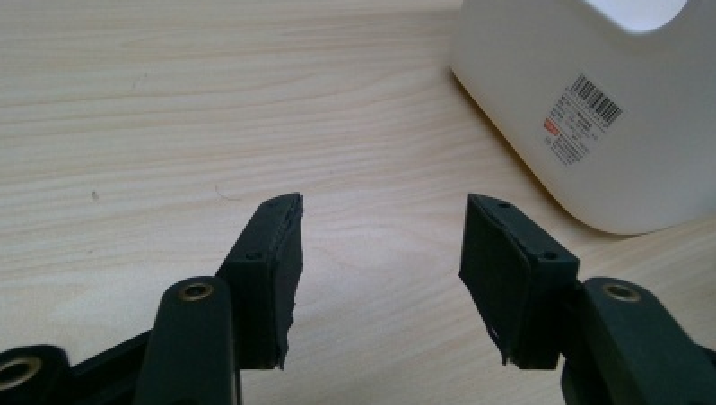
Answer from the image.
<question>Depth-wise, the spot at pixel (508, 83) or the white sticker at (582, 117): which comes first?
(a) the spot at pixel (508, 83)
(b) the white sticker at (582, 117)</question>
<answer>b</answer>
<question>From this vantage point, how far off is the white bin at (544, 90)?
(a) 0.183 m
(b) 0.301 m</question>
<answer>a</answer>
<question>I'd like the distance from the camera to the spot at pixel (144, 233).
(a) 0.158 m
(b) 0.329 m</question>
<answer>a</answer>
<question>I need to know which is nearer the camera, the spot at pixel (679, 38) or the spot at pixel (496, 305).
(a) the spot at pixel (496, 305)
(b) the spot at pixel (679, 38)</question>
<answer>a</answer>
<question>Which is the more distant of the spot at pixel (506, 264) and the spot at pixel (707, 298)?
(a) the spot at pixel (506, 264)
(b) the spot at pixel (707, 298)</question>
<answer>b</answer>
